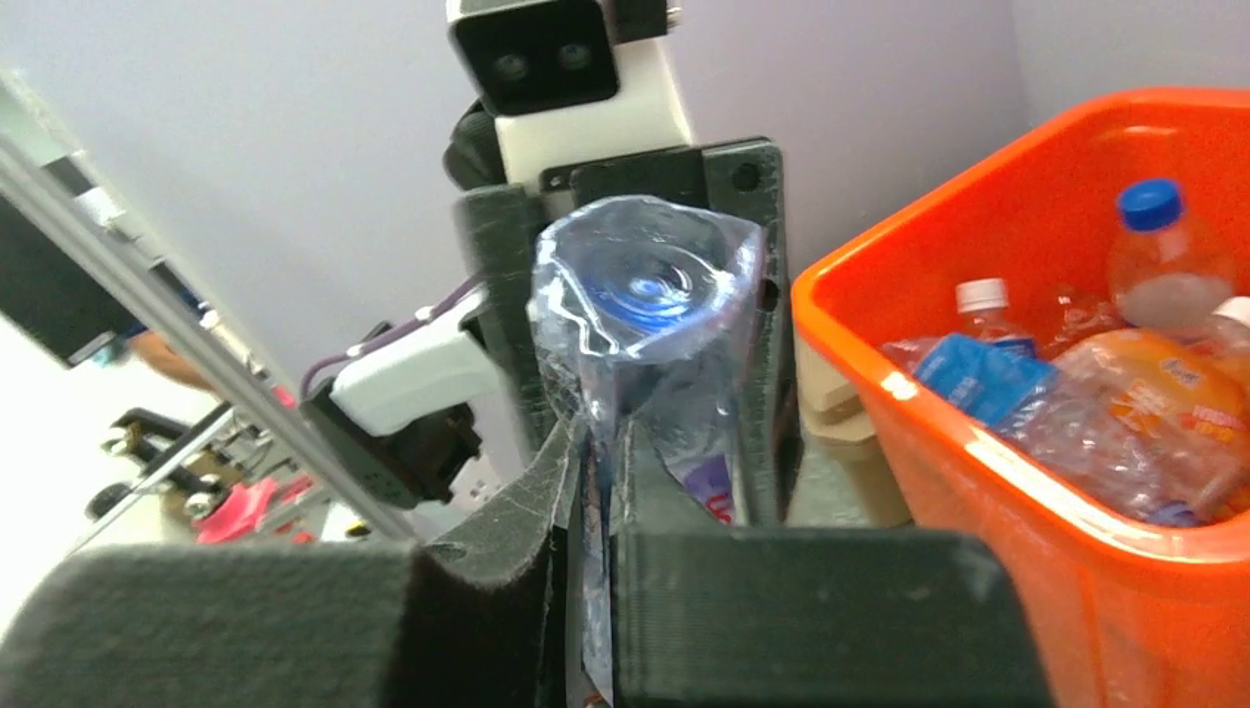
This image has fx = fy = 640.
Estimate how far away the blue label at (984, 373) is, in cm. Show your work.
Real size ~ 5.9 cm
Endpoints: (939, 343), (1023, 400)
Apparent size = sqrt((1023 - 939)**2 + (400 - 343)**2) = 102 px
Distance from the camera = focal length * real size / apparent size = 640 * 5.9 / 102 = 37.0 cm
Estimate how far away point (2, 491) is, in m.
1.316
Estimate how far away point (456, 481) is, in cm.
54.8
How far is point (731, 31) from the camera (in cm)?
71.1
